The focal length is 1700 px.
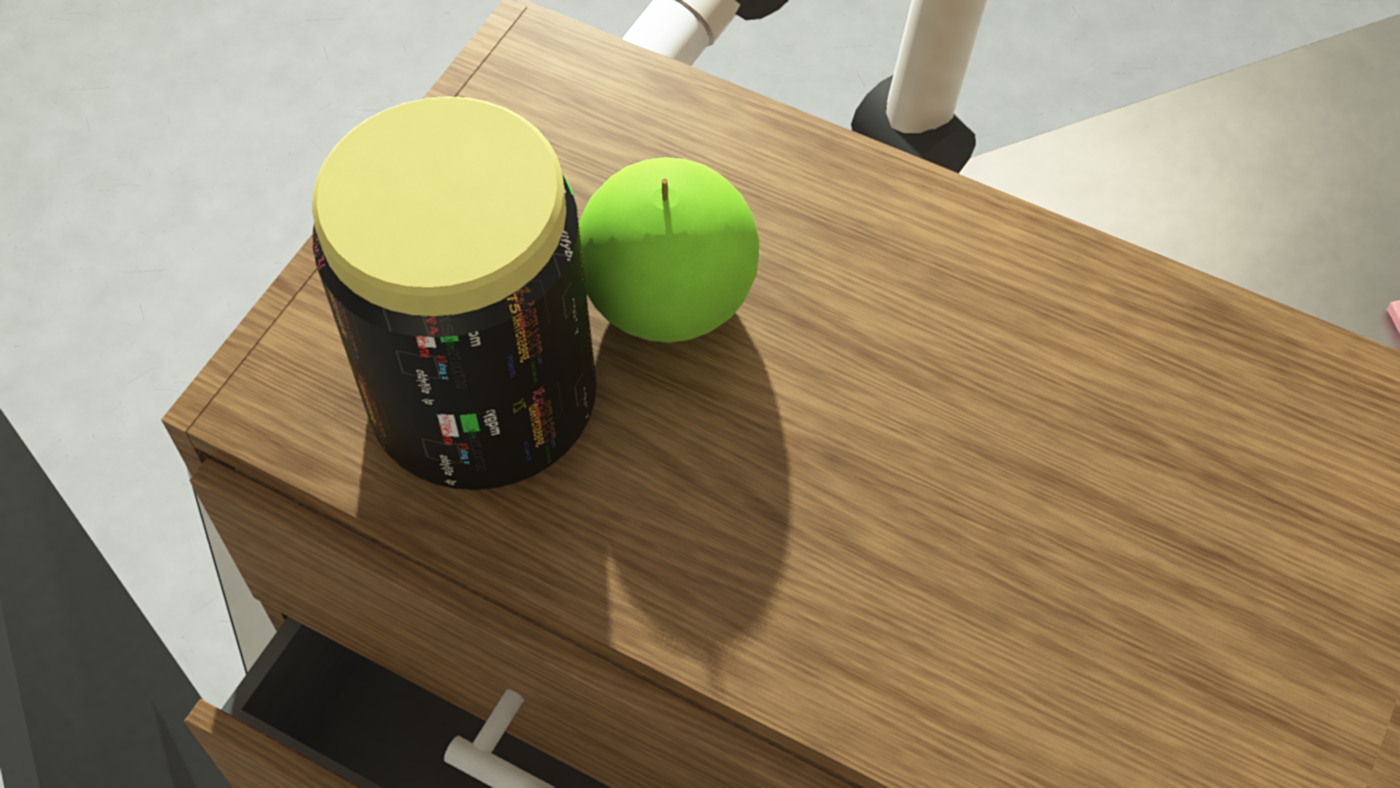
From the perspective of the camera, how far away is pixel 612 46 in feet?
2.46

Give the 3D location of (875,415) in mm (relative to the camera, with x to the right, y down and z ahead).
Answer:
(67, 8, 652)

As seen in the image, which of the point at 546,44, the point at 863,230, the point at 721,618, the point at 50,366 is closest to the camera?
the point at 721,618

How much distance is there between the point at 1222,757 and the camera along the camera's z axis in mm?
580

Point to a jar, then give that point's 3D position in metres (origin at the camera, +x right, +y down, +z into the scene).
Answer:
(458,289), at (-0.075, -0.032, 0.528)

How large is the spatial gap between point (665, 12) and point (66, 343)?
153.7 cm

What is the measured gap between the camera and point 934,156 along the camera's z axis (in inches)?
52.99

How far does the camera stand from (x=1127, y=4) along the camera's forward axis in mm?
2737

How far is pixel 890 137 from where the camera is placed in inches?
53.30

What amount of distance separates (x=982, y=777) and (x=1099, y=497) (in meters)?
0.12

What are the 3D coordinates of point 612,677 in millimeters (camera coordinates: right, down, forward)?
(-31, 102, 611)

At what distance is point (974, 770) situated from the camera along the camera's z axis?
578 millimetres

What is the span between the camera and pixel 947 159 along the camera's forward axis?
1363 millimetres

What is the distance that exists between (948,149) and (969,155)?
3.6cm

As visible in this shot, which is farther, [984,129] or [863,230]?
[984,129]

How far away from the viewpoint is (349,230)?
21.22 inches

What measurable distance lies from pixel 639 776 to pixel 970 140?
81.6 cm

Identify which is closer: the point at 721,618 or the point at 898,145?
the point at 721,618
